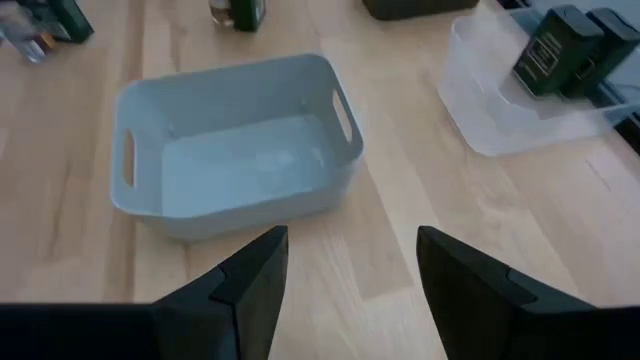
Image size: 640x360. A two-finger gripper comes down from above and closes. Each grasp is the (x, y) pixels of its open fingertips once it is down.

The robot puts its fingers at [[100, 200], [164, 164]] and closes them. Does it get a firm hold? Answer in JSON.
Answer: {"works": true}

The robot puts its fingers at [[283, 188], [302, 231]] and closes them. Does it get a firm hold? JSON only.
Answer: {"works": true}

